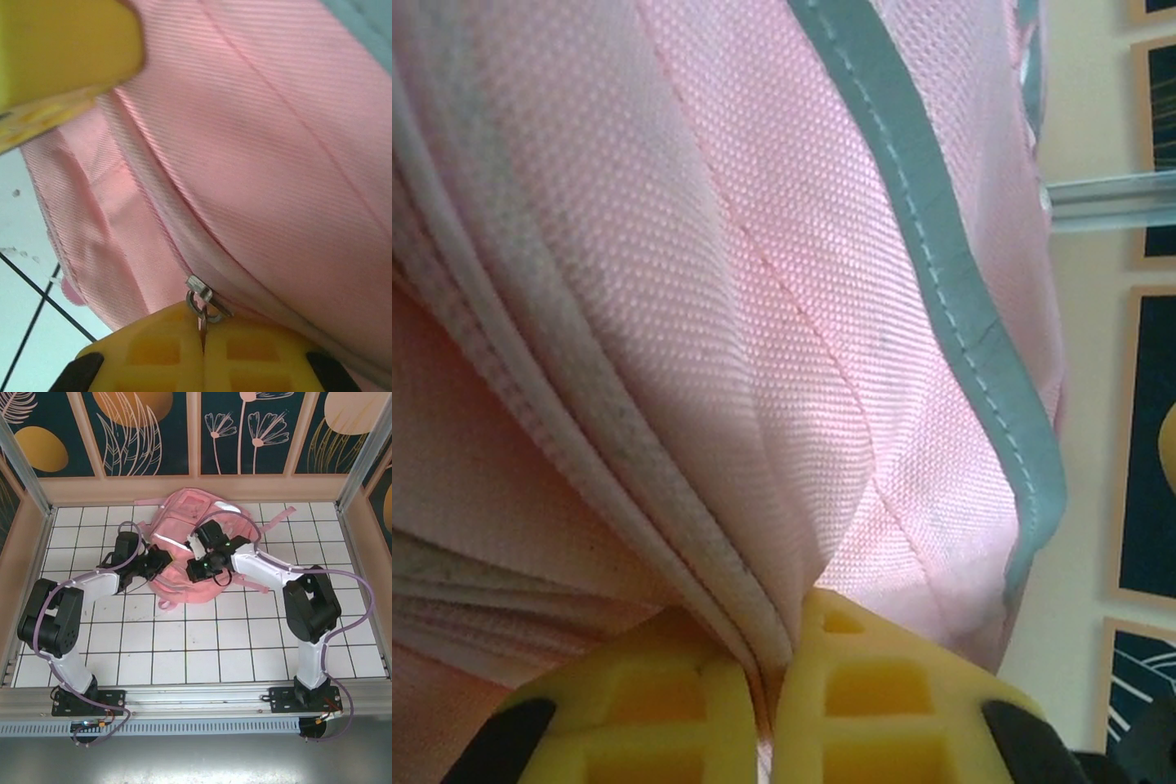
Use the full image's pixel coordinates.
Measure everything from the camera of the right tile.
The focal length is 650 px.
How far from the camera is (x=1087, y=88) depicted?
1.838 feet

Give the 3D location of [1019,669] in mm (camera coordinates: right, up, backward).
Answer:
(254, -299, -708)

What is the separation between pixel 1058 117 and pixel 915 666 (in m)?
0.65

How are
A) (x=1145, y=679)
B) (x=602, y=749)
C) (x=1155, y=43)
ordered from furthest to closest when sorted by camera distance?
(x=1145, y=679), (x=1155, y=43), (x=602, y=749)

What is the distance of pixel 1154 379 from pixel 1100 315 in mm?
88

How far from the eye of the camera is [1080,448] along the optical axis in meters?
0.72

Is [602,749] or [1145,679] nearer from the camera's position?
[602,749]

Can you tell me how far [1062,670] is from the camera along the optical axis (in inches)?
27.21

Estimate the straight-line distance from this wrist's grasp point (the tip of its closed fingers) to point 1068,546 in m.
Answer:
0.70

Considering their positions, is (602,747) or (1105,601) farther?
(1105,601)

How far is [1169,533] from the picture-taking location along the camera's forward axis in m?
0.67

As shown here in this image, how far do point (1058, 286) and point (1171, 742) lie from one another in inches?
26.26

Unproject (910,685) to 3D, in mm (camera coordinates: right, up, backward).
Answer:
(13, -31, -69)

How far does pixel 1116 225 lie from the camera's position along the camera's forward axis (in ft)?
2.40

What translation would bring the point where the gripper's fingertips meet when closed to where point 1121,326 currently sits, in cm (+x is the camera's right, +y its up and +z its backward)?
(36.9, 10.5, -62.5)

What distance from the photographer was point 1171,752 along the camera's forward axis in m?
0.16

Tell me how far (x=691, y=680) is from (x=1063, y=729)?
0.75 metres

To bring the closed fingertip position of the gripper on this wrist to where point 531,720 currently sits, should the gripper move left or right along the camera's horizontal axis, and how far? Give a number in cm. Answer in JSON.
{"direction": "left", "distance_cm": 1.9}

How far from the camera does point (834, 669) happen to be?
71 millimetres

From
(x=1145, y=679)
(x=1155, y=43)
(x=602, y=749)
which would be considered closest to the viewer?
(x=602, y=749)

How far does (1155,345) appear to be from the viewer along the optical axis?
2.302 ft

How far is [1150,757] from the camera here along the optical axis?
161mm

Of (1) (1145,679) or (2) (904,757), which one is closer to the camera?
(2) (904,757)

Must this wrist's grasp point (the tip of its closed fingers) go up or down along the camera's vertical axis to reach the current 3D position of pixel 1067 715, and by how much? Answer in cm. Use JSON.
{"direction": "down", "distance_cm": 30.3}

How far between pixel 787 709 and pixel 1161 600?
0.73 metres

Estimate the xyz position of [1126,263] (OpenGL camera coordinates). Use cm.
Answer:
(37.4, 14.0, -72.7)

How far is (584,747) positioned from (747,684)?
1.8 cm
